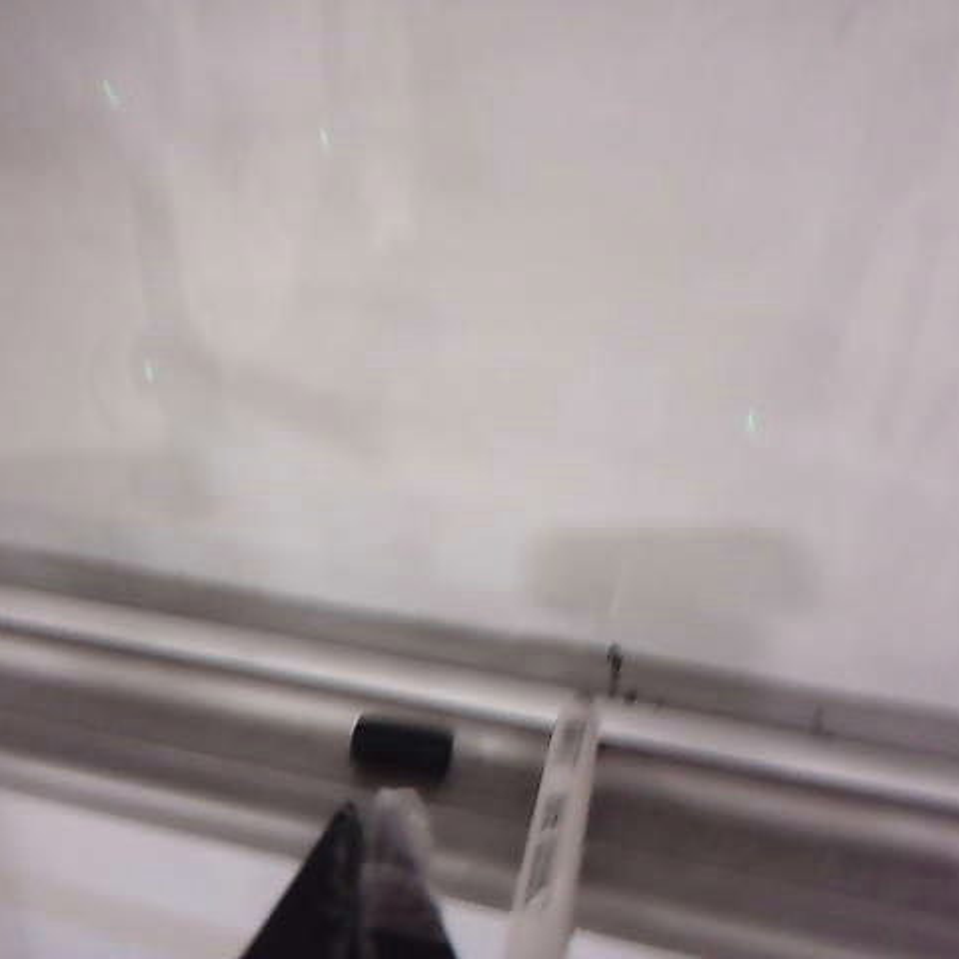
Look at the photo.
Tell me which way, left or right, the TCP should go for the marker.
1) right
2) left
Answer: 1)
how far r the fingers from the tray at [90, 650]
1) 29 centimeters
2) 42 centimeters
3) 20 centimeters
4) 61 centimeters
Answer: 1)
By how much should the gripper move forward to bring its tips level with the marker?
1) 11 centimeters
2) 6 centimeters
Answer: 1)
